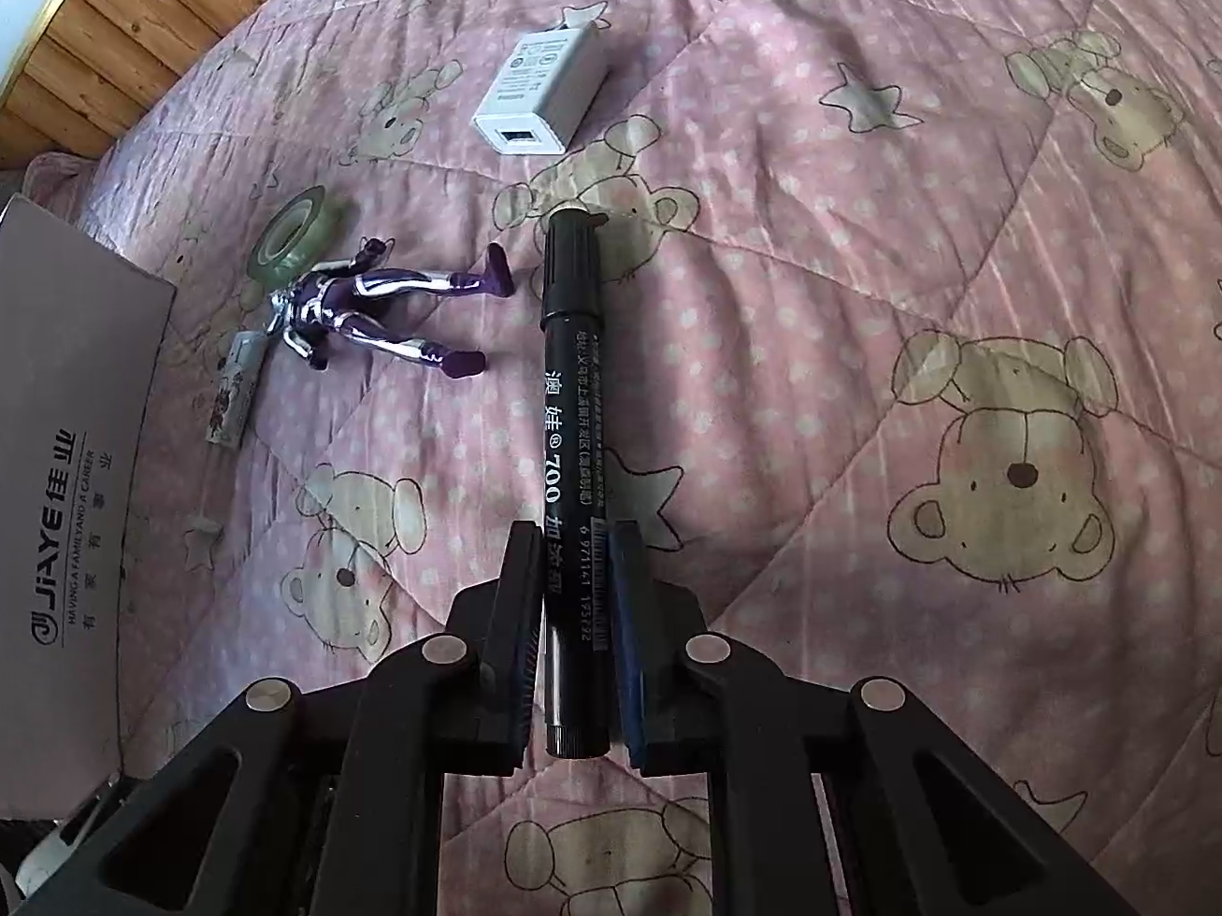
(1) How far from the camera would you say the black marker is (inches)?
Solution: 5.0in
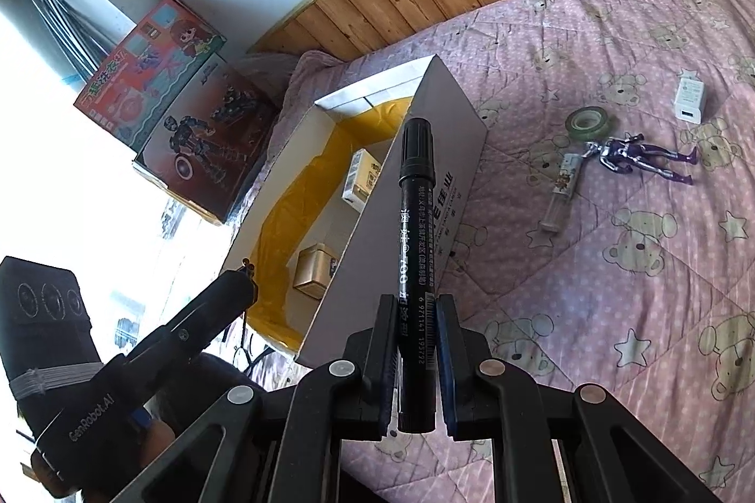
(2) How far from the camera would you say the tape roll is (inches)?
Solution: 11.4in
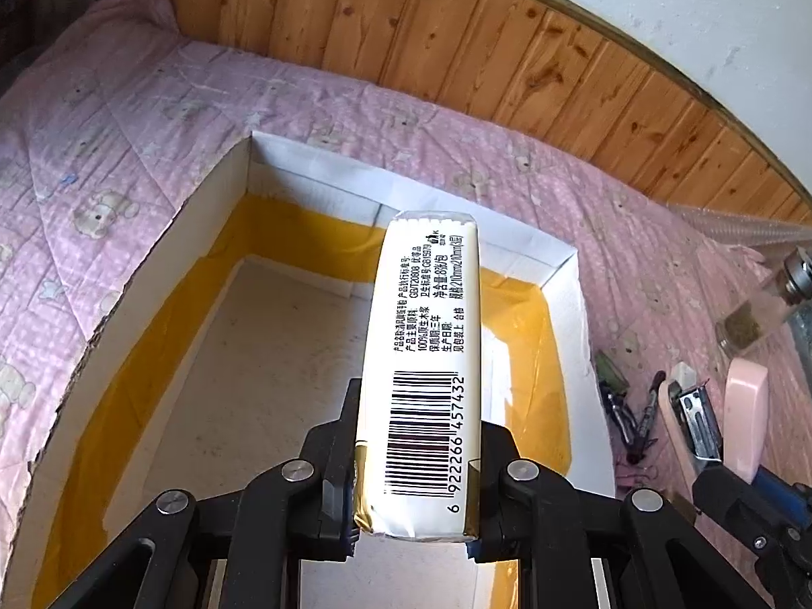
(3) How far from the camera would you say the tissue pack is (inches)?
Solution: 3.2in
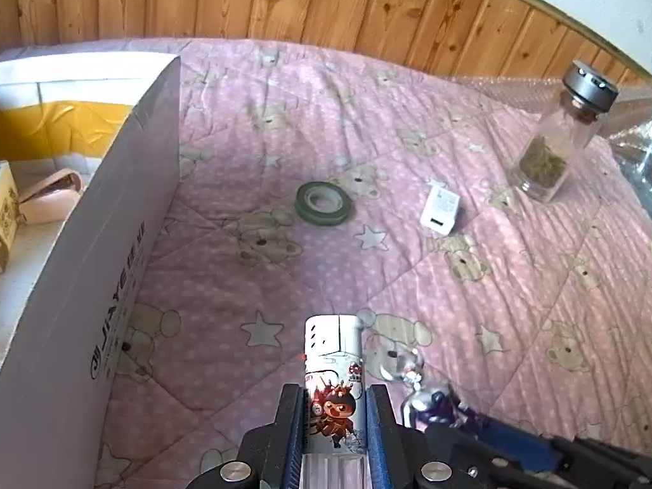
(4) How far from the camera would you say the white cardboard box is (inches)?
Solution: 5.8in
